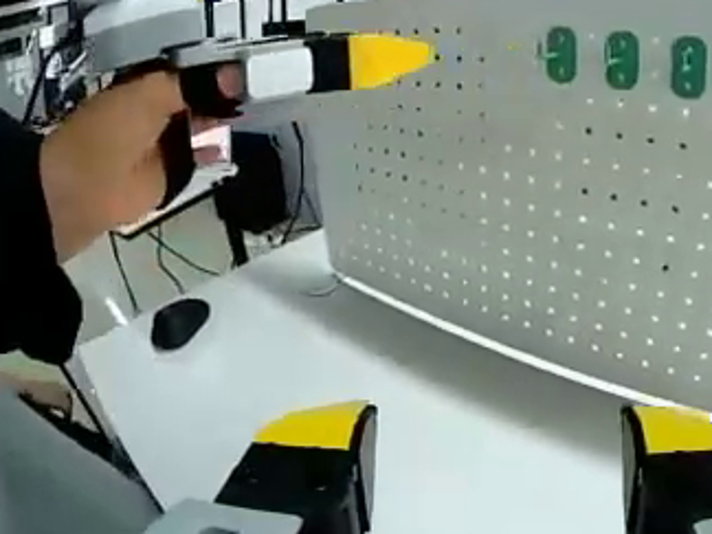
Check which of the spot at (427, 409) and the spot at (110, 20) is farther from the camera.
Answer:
the spot at (427, 409)
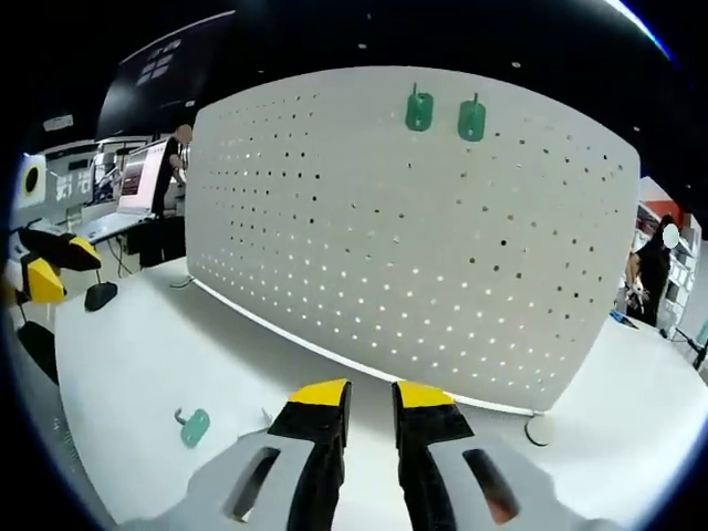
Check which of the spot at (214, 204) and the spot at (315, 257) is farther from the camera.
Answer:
the spot at (214, 204)
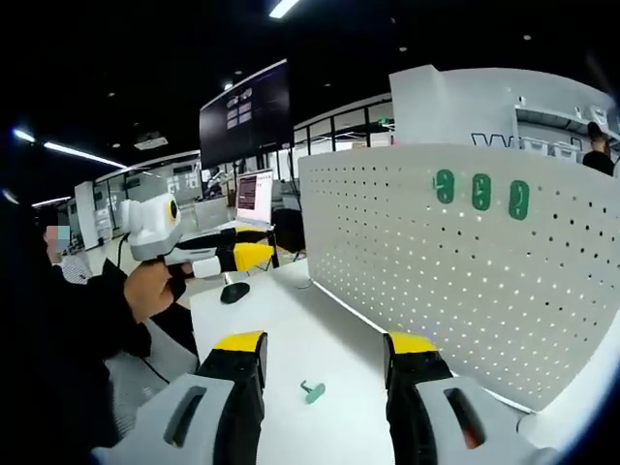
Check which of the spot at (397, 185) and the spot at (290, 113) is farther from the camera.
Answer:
the spot at (290, 113)
